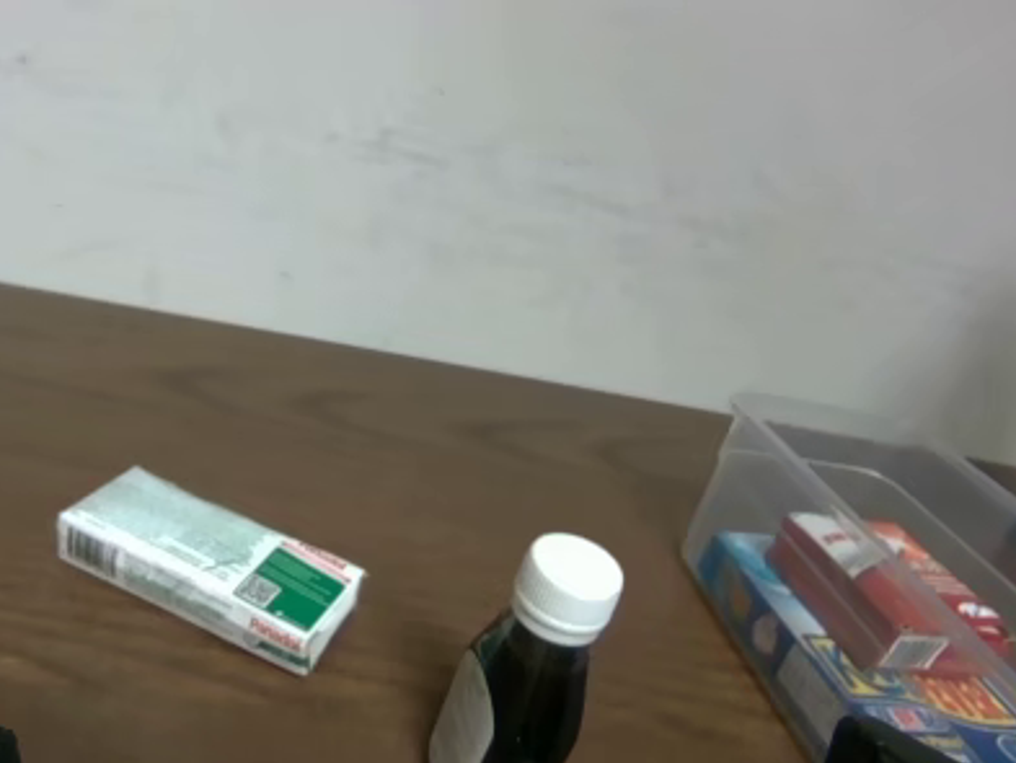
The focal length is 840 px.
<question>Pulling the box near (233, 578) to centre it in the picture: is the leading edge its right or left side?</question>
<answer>right</answer>
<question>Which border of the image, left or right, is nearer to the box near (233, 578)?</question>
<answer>left</answer>
